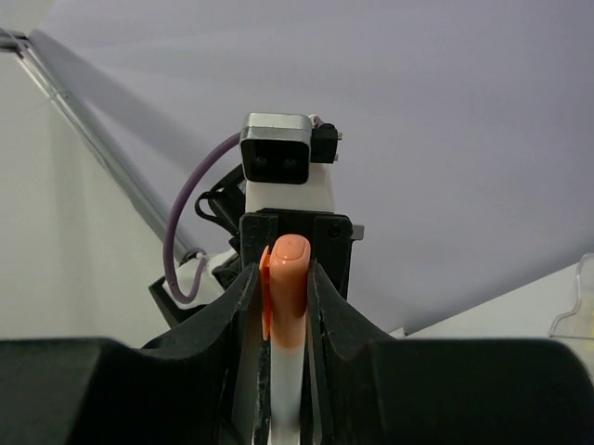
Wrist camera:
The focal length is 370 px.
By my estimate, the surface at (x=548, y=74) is 0.537 m from the camera.
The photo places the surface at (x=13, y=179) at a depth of 0.751 m.
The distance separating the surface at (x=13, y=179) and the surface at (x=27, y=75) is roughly 0.223 m.
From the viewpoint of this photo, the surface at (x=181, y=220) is 0.756 m away.
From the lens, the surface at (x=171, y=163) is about 0.735 m away.
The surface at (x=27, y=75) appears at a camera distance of 0.657 m.
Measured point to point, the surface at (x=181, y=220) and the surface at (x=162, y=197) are 0.066 m apart.
